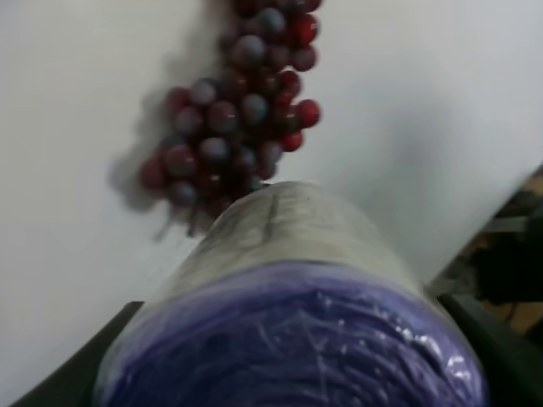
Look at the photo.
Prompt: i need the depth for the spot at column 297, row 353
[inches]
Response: 2.8 inches

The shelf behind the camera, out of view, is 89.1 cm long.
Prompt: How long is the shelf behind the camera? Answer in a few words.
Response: 89.1 cm

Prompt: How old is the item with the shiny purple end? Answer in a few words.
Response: Can't tell from the photo

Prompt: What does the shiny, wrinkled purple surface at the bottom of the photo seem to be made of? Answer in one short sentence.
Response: It seems to be made of plastic.

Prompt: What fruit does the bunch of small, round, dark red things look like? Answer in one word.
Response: Grapes

